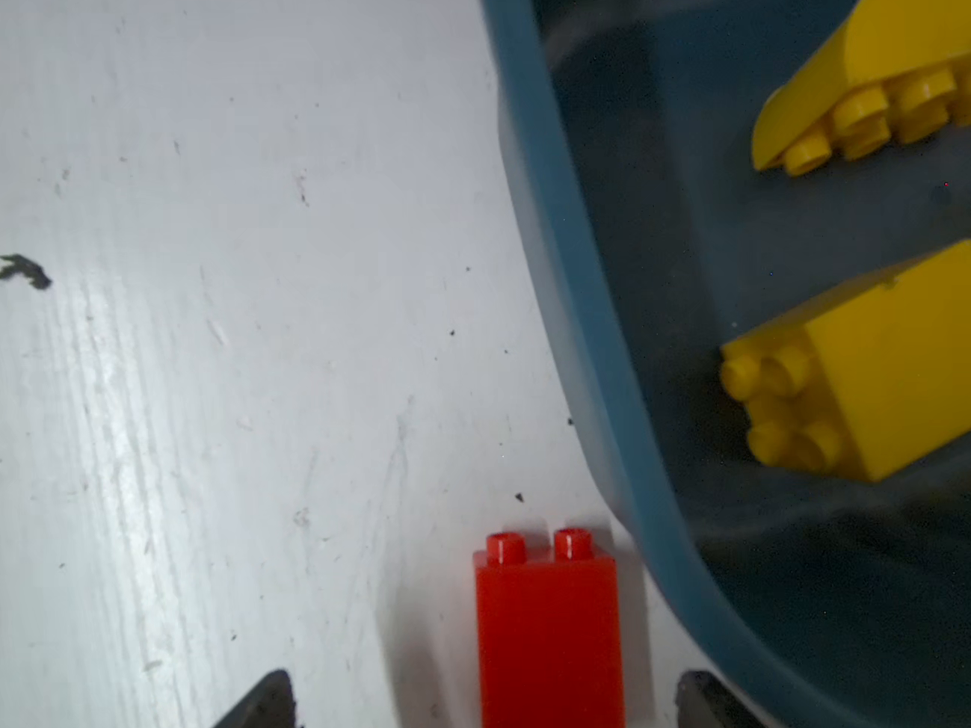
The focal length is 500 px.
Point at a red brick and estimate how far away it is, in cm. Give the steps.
Position in the image: (550, 646)
Endpoints: (478, 646), (620, 639)
Size in the image = sqrt((620 - 478)^2 + (646 - 639)^2) = 142 px
True size: about 3.3 cm
Distance = focal length * true size / size in the image = 500 * 3.3 / 142 = 11.6 cm
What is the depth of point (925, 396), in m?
0.10
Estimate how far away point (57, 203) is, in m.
0.12
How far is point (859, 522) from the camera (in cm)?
12.9
